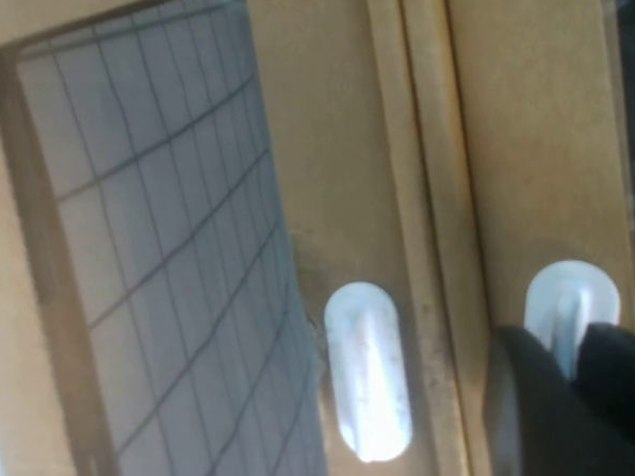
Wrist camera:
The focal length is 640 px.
* **pixel column 567, row 37 z distance from camera:** 11.4 centimetres
* **distance camera to pixel column 439, row 125:** 12.3 centimetres
* **pixel column 439, row 125 → pixel column 567, row 37 length:** 2.6 centimetres
* **pixel column 502, row 394 camera range:** 10.4 centimetres
